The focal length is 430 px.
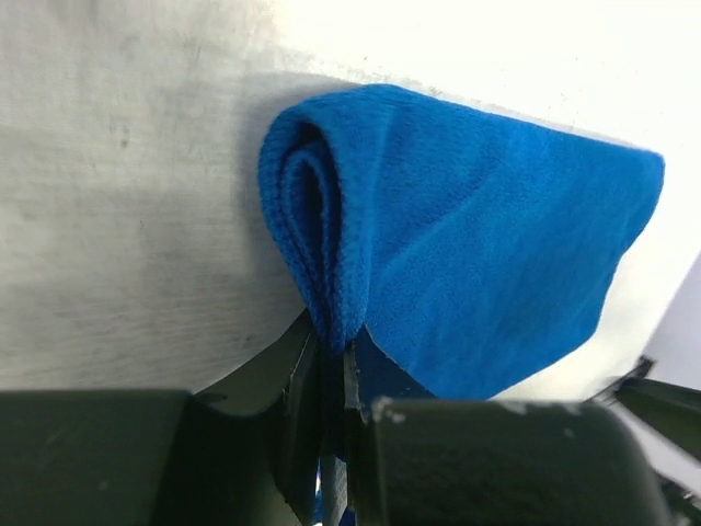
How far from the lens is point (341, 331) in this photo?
11.3cm

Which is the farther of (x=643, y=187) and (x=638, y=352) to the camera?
(x=638, y=352)

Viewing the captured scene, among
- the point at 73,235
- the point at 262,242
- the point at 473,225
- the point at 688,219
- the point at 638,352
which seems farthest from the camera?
the point at 638,352

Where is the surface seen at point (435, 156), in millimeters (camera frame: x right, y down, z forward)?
(29, -37, 143)

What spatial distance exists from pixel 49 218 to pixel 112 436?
0.080 metres

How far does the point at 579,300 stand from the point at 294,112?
10.27 inches

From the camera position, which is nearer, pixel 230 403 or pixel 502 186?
pixel 230 403

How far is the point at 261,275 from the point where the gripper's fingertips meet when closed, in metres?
0.031

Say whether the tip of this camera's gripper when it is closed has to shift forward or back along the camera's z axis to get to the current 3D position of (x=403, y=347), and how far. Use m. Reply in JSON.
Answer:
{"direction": "forward", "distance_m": 0.032}

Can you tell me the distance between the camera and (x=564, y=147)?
197 millimetres

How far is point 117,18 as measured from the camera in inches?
3.31

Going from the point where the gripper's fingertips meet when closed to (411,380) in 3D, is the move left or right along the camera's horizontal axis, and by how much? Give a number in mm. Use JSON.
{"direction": "right", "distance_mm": 17}

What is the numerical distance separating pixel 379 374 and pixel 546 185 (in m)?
0.153

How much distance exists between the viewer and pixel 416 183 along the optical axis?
5.63 inches

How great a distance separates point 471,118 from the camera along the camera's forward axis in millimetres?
149

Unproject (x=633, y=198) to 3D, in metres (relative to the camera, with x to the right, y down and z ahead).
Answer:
(0.185, -0.045, 0.276)

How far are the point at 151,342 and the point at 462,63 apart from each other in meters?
0.135

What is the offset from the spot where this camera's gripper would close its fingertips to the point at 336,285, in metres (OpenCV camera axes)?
(0.002, -0.012, -0.034)

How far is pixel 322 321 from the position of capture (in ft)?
0.408

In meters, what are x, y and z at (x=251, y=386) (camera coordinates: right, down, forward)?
(-0.018, 0.022, 0.080)

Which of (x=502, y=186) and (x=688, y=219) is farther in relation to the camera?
(x=688, y=219)

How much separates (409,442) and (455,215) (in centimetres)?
14.3

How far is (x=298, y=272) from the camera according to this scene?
0.392 feet

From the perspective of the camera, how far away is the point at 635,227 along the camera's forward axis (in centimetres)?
30.6

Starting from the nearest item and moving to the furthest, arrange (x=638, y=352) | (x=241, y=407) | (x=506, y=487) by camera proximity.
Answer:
(x=506, y=487) → (x=241, y=407) → (x=638, y=352)

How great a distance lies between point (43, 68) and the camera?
0.080 m
